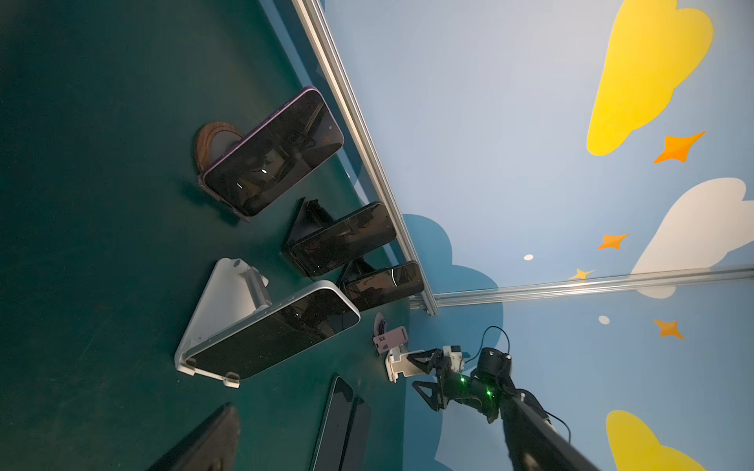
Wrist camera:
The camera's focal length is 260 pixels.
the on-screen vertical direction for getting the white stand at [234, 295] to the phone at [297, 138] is up
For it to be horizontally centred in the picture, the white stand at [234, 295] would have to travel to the right.
